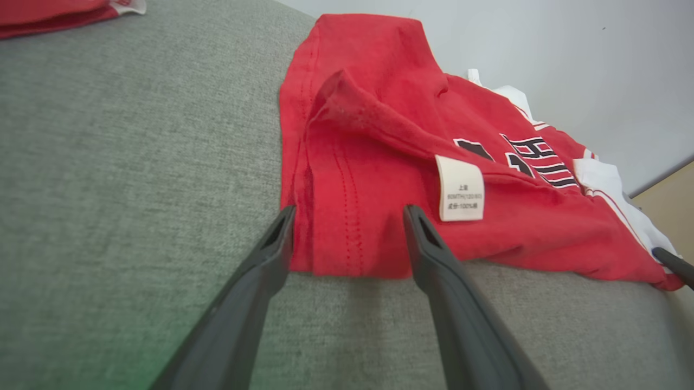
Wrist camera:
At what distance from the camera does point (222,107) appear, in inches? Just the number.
4.7
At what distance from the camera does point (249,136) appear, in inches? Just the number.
4.6
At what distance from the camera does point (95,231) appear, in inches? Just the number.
2.9
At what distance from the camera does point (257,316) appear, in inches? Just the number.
2.8
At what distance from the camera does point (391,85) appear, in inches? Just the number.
7.0
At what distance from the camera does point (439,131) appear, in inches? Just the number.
6.5
